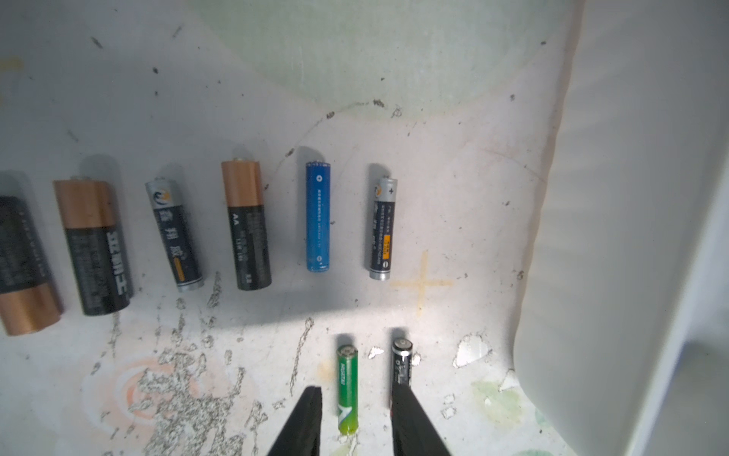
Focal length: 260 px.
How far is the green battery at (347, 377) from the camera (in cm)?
12.7
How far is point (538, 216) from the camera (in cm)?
12.9
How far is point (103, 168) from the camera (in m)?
0.100
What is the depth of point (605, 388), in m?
0.083
